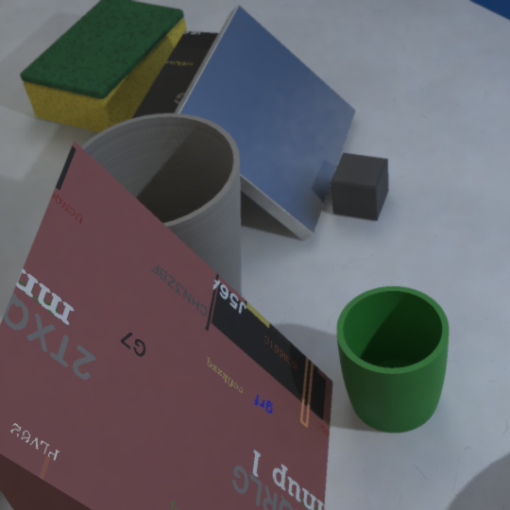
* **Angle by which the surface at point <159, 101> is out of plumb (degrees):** 90
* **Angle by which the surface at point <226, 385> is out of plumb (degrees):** 30
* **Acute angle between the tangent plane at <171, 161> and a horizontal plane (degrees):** 82
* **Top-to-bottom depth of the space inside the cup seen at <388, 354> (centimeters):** 5
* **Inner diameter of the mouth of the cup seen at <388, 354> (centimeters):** 5
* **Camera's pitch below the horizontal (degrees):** 45
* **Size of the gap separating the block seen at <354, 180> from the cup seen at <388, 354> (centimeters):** 10
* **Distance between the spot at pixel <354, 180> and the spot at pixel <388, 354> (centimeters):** 12
